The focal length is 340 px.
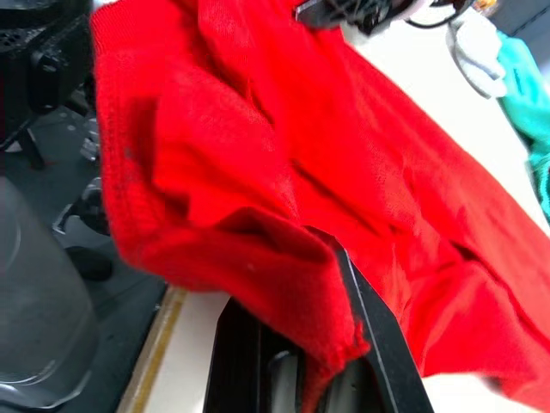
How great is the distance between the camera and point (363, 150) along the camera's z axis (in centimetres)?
15.5

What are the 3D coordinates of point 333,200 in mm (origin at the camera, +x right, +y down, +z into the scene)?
(25, -1, 144)

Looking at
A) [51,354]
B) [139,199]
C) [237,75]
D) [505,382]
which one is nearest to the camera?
[139,199]

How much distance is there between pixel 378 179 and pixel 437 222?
7.1 cm

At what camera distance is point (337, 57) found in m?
0.187

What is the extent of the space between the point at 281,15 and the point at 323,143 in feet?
0.240

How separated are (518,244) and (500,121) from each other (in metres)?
0.232

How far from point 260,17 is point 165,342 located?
14.5 centimetres

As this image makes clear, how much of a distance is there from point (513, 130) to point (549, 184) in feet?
0.282

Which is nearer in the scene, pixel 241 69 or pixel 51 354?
pixel 241 69

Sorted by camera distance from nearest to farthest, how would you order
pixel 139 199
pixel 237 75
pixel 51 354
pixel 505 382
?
pixel 139 199 → pixel 237 75 → pixel 505 382 → pixel 51 354

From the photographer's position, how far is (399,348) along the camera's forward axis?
2.40 inches

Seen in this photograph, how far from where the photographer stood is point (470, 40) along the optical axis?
418mm

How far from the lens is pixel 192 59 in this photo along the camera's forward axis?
0.394ft

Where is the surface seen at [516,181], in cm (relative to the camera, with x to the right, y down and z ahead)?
(24.9, -2.3, 34.4)

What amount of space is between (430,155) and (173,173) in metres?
0.190

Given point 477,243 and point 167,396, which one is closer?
point 167,396

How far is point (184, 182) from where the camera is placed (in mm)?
83

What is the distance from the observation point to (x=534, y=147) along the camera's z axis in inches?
16.03

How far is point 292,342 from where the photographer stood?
60mm

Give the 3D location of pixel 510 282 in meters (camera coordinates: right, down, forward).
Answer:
(0.141, 0.047, 0.199)

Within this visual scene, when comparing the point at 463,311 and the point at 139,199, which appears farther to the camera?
the point at 463,311

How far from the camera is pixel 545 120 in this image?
0.417 meters
